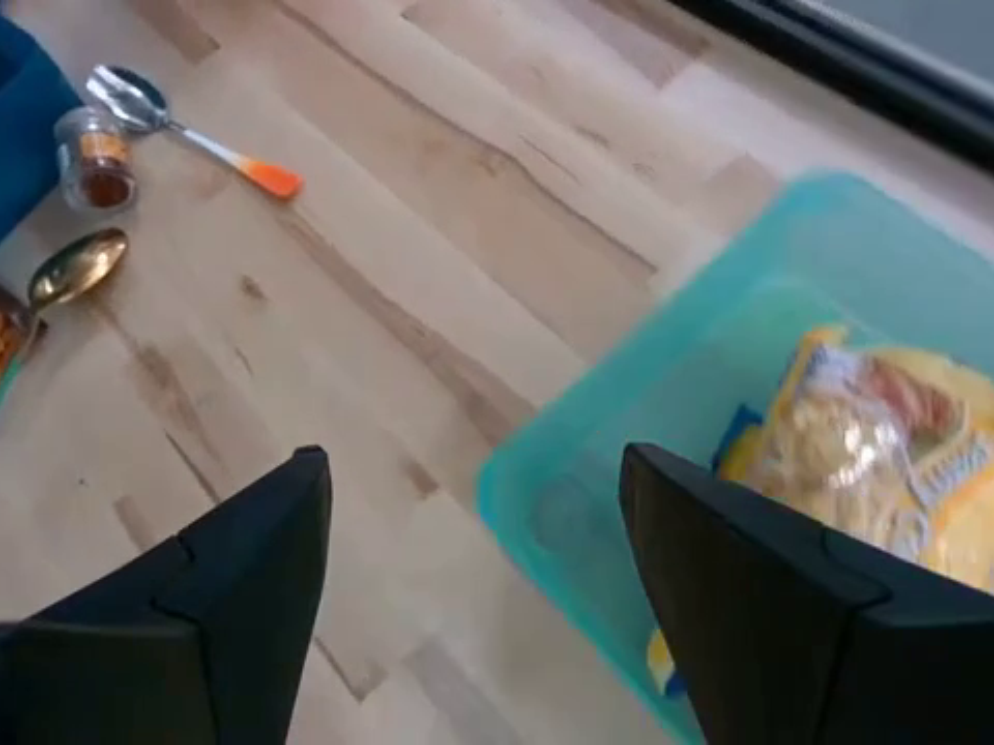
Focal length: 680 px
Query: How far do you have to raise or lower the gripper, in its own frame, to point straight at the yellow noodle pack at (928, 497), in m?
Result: The gripper's vertical error to the yellow noodle pack at (928, 497), expressed in its own frame, is 0.05 m down.
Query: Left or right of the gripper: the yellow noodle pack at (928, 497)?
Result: That's right.
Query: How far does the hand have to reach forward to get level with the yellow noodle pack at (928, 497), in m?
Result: Something like 0.08 m.
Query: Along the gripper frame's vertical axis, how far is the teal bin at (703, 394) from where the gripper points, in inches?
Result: The up/down move of the end effector in its own frame that lines it up with the teal bin at (703, 394) is 2 in down.
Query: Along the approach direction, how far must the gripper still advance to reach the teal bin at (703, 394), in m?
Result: Still 0.17 m.
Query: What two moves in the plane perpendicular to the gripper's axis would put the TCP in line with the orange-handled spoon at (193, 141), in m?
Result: Move the gripper 0.16 m left and 0.04 m up.
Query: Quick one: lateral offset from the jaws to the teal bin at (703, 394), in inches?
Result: It comes to 4 in right.
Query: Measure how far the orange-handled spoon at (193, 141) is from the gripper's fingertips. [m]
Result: I'd put it at 0.38 m.
